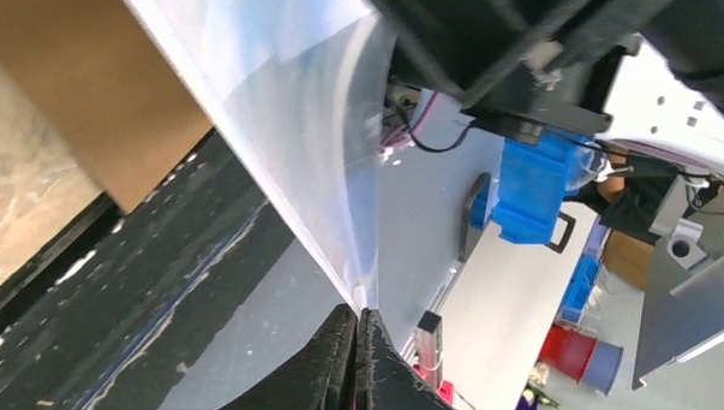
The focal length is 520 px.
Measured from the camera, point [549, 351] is 2.705 metres away.
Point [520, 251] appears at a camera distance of 2.725 metres.
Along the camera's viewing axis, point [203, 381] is 0.320 metres out.
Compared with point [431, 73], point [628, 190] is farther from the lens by 1.439 metres.
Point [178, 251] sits 0.265 metres from the camera.
